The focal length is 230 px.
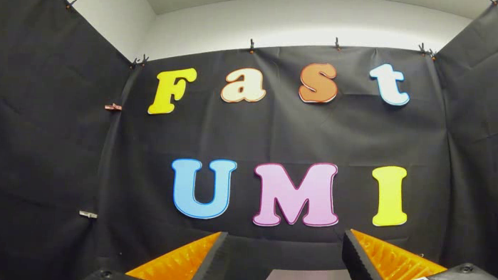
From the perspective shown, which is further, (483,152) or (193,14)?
(193,14)

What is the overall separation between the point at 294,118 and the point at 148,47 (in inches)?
81.62

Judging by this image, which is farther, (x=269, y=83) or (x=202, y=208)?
(x=269, y=83)

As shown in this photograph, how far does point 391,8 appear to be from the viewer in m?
1.807

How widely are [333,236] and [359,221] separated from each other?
126 millimetres

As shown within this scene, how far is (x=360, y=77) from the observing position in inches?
41.96

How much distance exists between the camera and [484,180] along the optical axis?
0.554m

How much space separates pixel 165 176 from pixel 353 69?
3.789 ft

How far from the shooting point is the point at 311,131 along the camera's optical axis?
101.4cm

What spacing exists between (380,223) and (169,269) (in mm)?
946

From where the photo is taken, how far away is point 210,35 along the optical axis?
6.778ft

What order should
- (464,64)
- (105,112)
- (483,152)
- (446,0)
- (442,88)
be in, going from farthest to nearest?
(446,0), (105,112), (442,88), (464,64), (483,152)

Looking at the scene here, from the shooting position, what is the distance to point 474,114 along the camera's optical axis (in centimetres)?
67.1

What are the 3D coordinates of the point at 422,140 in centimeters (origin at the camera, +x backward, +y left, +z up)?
(-86.0, -79.4, -0.6)

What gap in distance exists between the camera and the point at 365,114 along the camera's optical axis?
0.982m

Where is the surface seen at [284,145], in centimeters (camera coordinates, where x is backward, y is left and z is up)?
(-101.9, -15.6, -2.9)

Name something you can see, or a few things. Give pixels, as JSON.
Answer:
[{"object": "black cloth booth wall", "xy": [39, 156]}]

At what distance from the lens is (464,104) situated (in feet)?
2.415
